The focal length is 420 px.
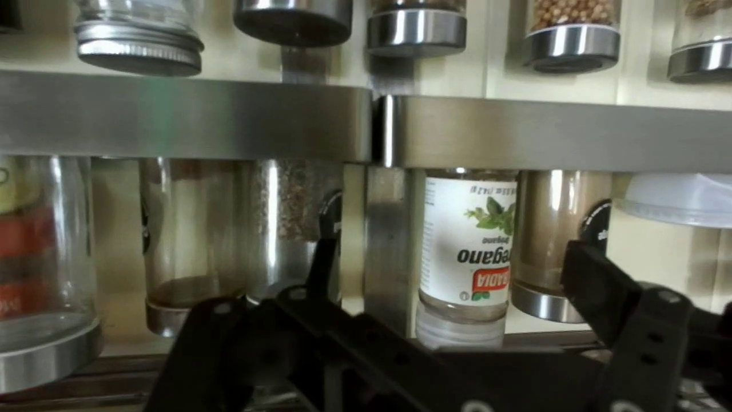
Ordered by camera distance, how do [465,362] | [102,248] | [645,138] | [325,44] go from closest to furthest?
[465,362]
[645,138]
[325,44]
[102,248]

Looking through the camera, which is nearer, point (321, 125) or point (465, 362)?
point (465, 362)

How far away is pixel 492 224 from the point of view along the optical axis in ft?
0.622

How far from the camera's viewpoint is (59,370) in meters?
0.142

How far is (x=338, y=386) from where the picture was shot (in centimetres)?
9.8

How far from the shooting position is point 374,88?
221 millimetres

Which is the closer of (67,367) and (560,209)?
(67,367)

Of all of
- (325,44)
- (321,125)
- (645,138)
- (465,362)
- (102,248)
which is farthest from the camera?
(102,248)

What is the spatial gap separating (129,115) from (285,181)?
64 mm

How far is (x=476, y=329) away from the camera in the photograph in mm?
196

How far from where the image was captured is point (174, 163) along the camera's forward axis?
0.171 m

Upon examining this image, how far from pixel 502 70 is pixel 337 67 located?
3.62 inches

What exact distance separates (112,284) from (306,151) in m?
0.145

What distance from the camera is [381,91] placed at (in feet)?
0.728

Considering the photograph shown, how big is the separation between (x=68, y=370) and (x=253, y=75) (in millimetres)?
146

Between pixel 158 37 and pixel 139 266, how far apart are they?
0.387 ft

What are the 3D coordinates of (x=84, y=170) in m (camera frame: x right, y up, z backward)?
(-0.107, 0.014, -0.157)

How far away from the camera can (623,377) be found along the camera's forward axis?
0.077 m

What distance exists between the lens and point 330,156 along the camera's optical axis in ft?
0.456

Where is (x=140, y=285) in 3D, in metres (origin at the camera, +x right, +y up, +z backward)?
(-0.117, -0.040, -0.215)

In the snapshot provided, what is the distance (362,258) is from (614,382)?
0.539ft

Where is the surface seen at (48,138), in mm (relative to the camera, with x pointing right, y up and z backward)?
(-96, 21, -125)

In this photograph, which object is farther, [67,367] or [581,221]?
[581,221]
